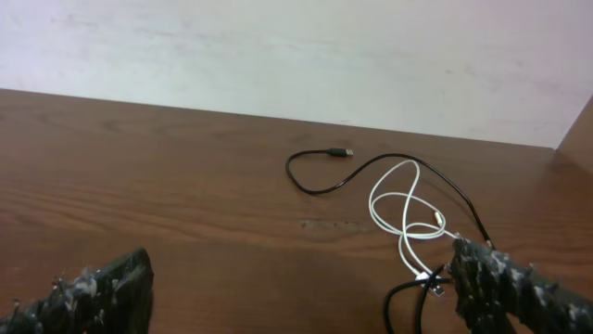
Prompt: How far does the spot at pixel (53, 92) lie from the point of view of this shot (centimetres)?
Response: About 58.9 cm

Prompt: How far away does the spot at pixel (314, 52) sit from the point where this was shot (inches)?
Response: About 20.8 in

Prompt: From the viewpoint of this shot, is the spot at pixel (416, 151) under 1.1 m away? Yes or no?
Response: Yes

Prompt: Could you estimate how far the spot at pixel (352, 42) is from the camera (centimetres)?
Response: About 51.8 cm

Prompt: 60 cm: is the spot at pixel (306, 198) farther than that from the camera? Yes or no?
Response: No

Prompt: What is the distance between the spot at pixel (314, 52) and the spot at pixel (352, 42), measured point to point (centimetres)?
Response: About 6.7 cm

